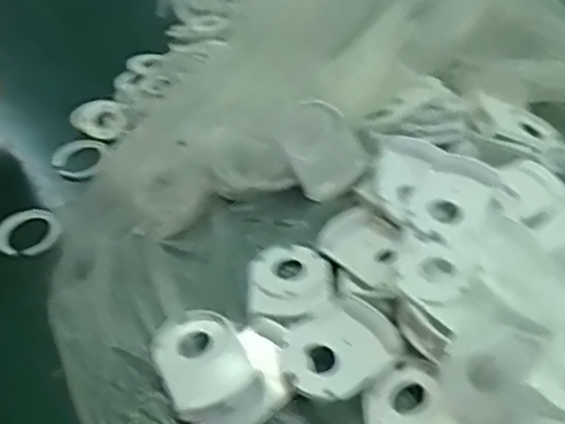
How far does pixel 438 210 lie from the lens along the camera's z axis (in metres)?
0.525

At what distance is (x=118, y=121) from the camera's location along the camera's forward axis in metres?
0.653

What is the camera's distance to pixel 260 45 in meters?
0.646

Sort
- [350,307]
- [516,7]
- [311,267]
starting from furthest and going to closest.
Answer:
1. [516,7]
2. [311,267]
3. [350,307]

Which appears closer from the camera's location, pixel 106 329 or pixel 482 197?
pixel 106 329

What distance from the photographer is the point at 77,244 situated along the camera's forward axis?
554mm

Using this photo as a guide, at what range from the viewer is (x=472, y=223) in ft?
1.719

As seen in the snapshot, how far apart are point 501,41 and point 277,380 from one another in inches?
16.26

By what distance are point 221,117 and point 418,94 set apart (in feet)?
0.612

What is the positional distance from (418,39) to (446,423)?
0.362m

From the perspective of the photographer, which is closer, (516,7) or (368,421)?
(368,421)

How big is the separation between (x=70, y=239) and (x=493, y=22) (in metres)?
0.427

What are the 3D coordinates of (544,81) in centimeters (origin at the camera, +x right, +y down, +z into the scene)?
(23.7, -11.8, 63.5)

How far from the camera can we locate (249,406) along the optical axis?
1.434 ft

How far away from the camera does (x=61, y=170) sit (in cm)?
62.9

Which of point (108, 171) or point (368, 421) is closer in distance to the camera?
point (368, 421)

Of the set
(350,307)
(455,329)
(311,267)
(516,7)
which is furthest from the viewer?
(516,7)

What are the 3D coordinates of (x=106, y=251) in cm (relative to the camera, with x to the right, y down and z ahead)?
(-13.3, 2.9, 52.5)

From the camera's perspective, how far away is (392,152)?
22.42 inches

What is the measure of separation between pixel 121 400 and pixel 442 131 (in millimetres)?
339

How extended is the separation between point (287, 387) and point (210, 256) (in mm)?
140

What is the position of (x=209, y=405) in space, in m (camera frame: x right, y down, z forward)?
(-0.045, 0.120, 0.433)

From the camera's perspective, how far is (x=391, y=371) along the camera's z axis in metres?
0.455
